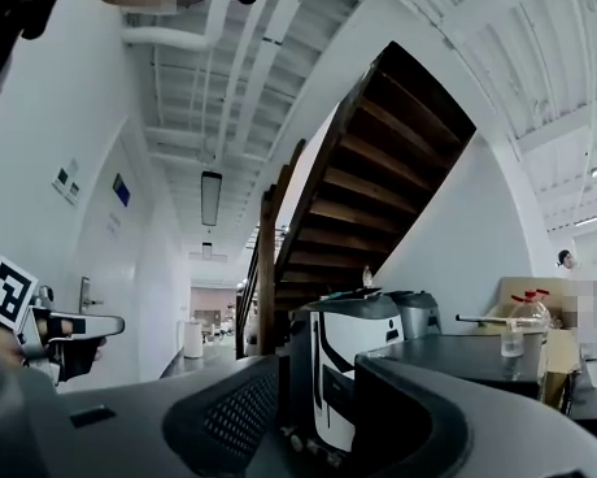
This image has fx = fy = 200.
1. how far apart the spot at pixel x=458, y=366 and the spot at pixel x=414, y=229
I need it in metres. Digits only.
1.80
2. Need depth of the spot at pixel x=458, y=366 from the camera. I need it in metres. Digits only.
0.36
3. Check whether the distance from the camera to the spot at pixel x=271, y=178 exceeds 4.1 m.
No
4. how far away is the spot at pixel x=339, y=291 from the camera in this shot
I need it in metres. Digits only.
2.21
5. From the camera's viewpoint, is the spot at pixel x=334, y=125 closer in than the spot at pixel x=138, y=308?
Yes
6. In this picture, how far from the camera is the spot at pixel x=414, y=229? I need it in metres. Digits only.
1.90
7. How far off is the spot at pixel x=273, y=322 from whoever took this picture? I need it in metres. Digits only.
1.81
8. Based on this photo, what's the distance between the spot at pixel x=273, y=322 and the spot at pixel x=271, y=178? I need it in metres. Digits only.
1.49
